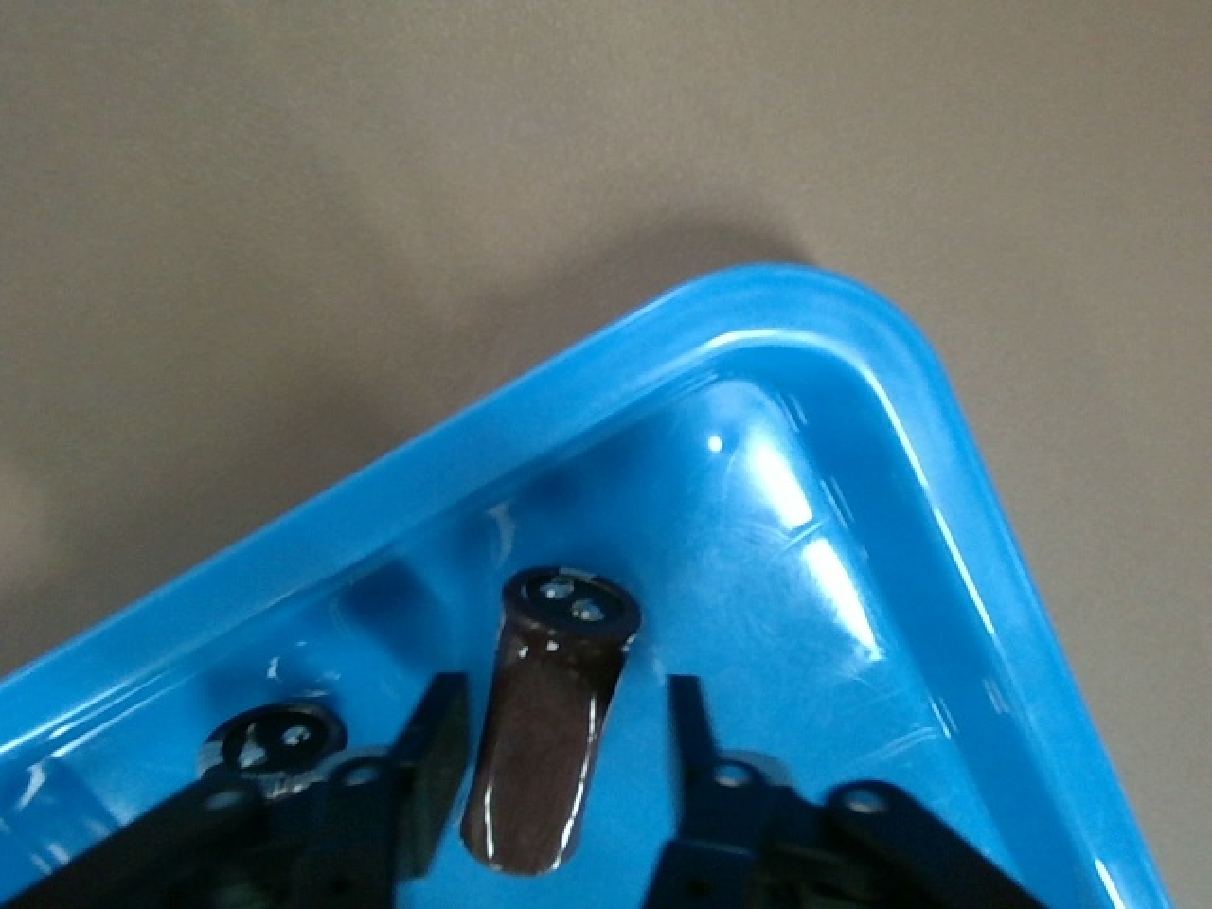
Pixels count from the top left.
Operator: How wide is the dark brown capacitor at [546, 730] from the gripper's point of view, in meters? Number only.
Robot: 0.023
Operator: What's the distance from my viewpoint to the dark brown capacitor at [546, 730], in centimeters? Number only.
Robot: 14.4
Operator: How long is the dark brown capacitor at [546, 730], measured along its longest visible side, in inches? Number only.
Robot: 2.5
